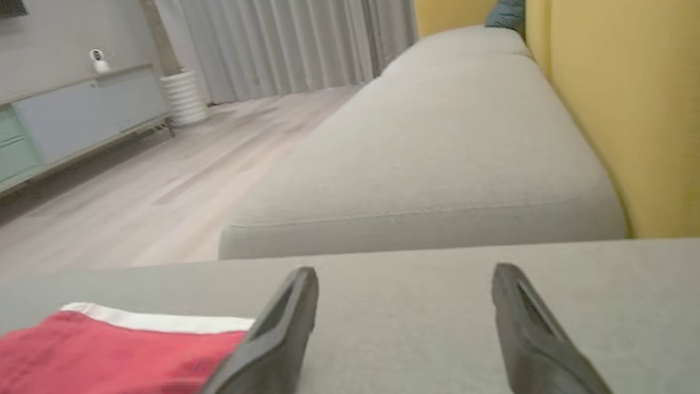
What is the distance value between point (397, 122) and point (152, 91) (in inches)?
107.00

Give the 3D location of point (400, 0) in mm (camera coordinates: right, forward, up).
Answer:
(404, 3531, 1528)

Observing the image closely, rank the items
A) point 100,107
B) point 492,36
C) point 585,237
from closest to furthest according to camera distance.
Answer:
point 585,237 < point 492,36 < point 100,107

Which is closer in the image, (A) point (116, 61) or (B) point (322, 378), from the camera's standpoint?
(B) point (322, 378)

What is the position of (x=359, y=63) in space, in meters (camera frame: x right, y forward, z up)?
(0.087, 3.794, 1.110)

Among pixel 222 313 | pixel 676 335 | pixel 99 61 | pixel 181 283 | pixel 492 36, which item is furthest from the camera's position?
pixel 99 61

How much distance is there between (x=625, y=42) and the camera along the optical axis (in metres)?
0.526

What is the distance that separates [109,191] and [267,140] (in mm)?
827

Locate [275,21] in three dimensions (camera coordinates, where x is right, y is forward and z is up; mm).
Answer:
(-607, 3868, 1451)

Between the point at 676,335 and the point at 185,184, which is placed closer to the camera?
the point at 676,335

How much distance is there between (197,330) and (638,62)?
1.731 feet

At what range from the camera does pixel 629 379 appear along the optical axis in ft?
0.633

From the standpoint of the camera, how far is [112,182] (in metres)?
2.424

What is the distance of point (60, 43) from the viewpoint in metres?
2.914

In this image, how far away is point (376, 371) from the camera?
240 mm

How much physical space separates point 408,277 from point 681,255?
203 millimetres

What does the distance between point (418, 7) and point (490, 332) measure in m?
2.757

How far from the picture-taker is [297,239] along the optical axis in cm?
58.9

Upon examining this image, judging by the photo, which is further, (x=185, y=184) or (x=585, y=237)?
(x=185, y=184)

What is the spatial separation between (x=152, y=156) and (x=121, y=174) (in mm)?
306

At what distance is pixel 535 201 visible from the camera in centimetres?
50.0

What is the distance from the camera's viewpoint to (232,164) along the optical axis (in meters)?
2.245

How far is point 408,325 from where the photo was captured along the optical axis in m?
0.273
